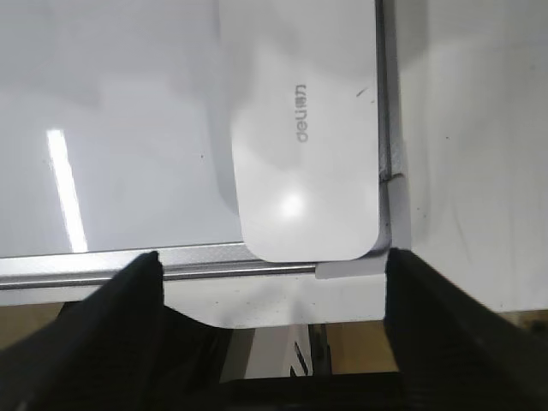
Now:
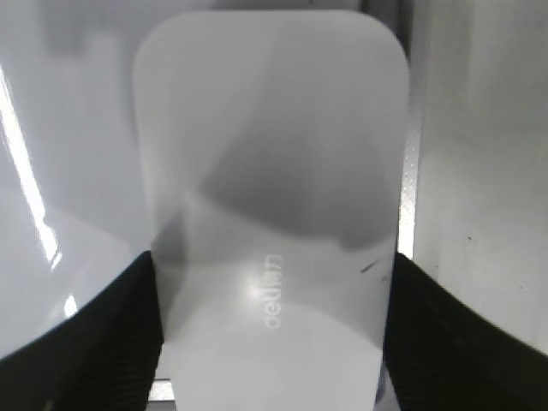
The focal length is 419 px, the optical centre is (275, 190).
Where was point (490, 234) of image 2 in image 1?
[462, 138]
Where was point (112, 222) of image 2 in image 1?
[202, 126]
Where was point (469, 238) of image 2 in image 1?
[447, 142]
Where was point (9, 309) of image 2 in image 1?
[127, 196]
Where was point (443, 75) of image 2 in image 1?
[415, 22]
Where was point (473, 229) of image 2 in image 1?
[449, 134]
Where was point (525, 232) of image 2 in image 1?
[488, 136]
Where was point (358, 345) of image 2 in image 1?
[361, 174]
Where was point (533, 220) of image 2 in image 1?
[492, 126]
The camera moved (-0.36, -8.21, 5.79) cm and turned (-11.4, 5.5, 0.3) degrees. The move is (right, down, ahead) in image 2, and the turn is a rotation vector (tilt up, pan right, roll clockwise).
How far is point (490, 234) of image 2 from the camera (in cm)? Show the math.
In image 1: (462, 138)
Lens distortion: small
With the camera's turn undone = (462, 138) rotated by (11.4, -5.5, -0.3) degrees = (422, 53)
Disparity in y = 53 - 234 = -181 px
Pixels from centre = 53 - 190 = -137 px
Depth = (focal length × move down - pixels from centre × move ahead) / disparity = (419 × (-8.21) - (-137) × 5.79) / (-181) = (-3439.99 - (-793.23)) / (-181) = -2646.76 / (-181) = 14.6 cm
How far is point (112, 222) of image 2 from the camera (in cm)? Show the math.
In image 1: (202, 126)
Lens distortion: small
With the camera's turn undone = (202, 126) rotated by (11.4, -5.5, -0.3) degrees = (154, 35)
Disparity in y = 35 - 222 = -187 px
Pixels from centre = 35 - 190 = -155 px
Depth = (focal length × move down - pixels from centre × move ahead) / disparity = (419 × (-8.21) - (-155) × 5.79) / (-187) = (-3439.99 - (-897.45)) / (-187) = -2542.54 / (-187) = 13.6 cm
